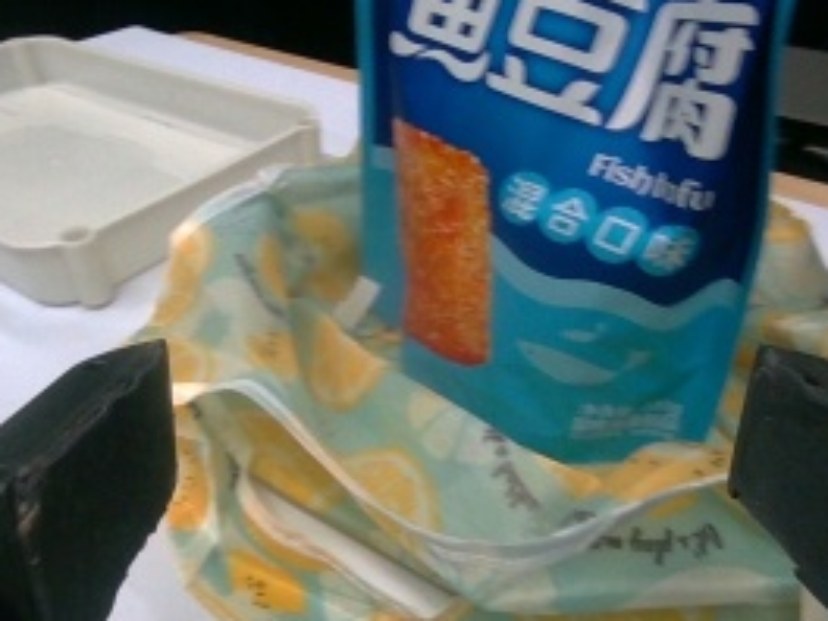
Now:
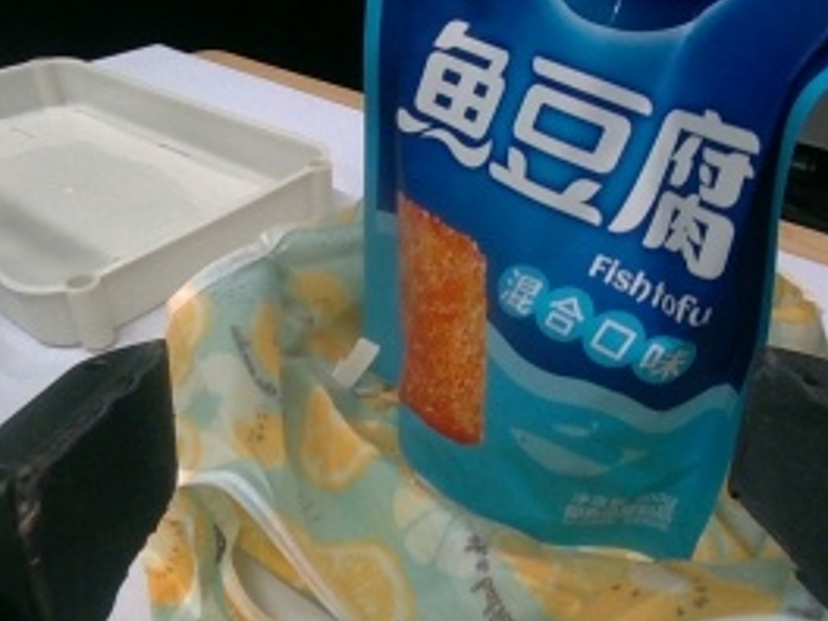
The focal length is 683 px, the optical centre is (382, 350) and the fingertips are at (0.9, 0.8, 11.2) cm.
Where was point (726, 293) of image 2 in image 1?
[727, 173]
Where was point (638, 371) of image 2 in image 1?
[642, 264]
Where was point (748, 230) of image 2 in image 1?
[747, 105]
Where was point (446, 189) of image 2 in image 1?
[444, 107]
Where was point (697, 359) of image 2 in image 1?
[700, 247]
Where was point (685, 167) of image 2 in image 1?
[681, 54]
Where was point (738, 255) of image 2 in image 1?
[740, 132]
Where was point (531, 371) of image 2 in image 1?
[535, 278]
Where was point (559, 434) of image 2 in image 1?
[566, 341]
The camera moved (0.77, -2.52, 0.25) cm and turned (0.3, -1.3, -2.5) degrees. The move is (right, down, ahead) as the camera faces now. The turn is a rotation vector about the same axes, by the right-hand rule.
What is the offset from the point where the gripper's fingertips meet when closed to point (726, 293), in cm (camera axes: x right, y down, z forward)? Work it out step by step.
Match in image 1: (727, 173)
Lens distortion: small
Without the rotation = (727, 173) rotated by (-0.3, 1.3, 2.5) degrees = (754, 190)
Parallax in y = 190 − 293 = -103 px
Pixels from centre = 190 − 350 = -160 px
Depth = (focal length × move down − pixels from centre × move ahead) ÷ parallax = (683 × (-2.52) − (-160) × 0.25) ÷ (-103) = (-1721.16 − (-40)) ÷ (-103) = -1681.16 ÷ (-103) = 16.3 cm
Right of the camera = (x − centre x) × depth ÷ focal length = (726 − 382) × 16.3 ÷ 683 = 8.2 cm
Down from the camera = (y − centre y) × depth ÷ focal length = (293 − 350) × 16.3 ÷ 683 = -1.4 cm
From the fingertips = (right, down, depth) − fingertips = (8.2, -1.4, 16.3) − (0.9, 0.8, 11.2) = (7.3, -2.2, 5.1) cm
Between the fingers? no
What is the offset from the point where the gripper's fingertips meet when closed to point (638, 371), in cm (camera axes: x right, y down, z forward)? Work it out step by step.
Match in image 1: (642, 264)
Lens distortion: small
Without the rotation = (642, 264) rotated by (-0.3, 1.3, 2.5) degrees = (663, 279)
Parallax in y = 279 − 371 = -92 px
Pixels from centre = 279 − 350 = -71 px
Depth = (focal length × move down − pixels from centre × move ahead) ÷ parallax = (683 × (-2.52) − (-71) × 0.25) ÷ (-92) = (-1721.16 − (-17.75)) ÷ (-92) = -1703.41 ÷ (-92) = 18.5 cm
Right of the camera = (x − centre x) × depth ÷ focal length = (638 − 382) × 18.5 ÷ 683 = 6.9 cm
Down from the camera = (y − centre y) × depth ÷ focal length = (371 − 350) × 18.5 ÷ 683 = 0.6 cm
From the fingertips = (right, down, depth) − fingertips = (6.9, 0.6, 18.5) − (0.9, 0.8, 11.2) = (6.0, -0.2, 7.3) cm
Between the fingers? no
